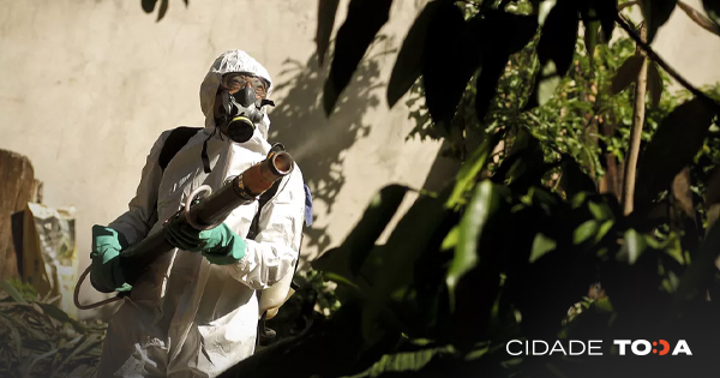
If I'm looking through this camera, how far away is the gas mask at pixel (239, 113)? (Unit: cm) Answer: Around 446 centimetres.
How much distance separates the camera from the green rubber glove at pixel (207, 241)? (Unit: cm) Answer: 400 centimetres or so.
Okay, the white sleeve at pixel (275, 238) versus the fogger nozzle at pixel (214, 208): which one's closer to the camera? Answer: the fogger nozzle
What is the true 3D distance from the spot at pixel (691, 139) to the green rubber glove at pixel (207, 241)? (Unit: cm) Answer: 183 centimetres
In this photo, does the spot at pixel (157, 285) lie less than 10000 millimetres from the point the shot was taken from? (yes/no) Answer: Yes.
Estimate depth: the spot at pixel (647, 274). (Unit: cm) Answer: Roughly 240 centimetres from the viewpoint.
